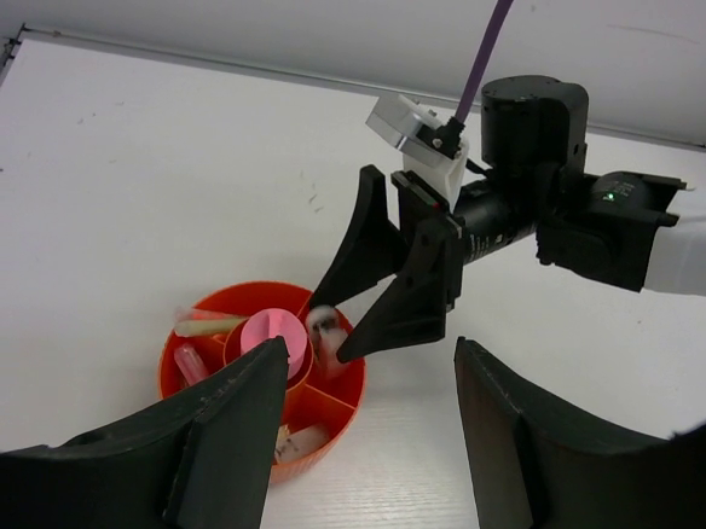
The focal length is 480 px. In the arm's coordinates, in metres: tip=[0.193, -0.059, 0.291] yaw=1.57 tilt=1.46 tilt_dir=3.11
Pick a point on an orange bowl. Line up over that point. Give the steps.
Orange bowl: at (316, 399)
Where the gripper would land: (285, 505)
Offset right in the picture ≈ 0.008 m
Offset up in the picture ≈ 0.060 m
Picture right, in the arm's axes = (cos(yaw), sin(yaw)) = (cos(1.57), sin(1.57)) = (0.001, 1.000)
Picture up, in the arm's axes = (-sin(yaw), cos(yaw)) = (-1.000, 0.001)
Move = offset right × picture right + offset up × picture up = 0.008 × (0.001, 1.000) + 0.060 × (-1.000, 0.001) = (-0.060, 0.008) m
Target = tip + move = (0.193, -0.059) + (-0.060, 0.008) = (0.133, -0.051) m
Length of the move = √((-0.060)² + 0.008²) = 0.061 m
Lined up before the move (within 0.02 m)? 0.061 ≥ 0.02, so no
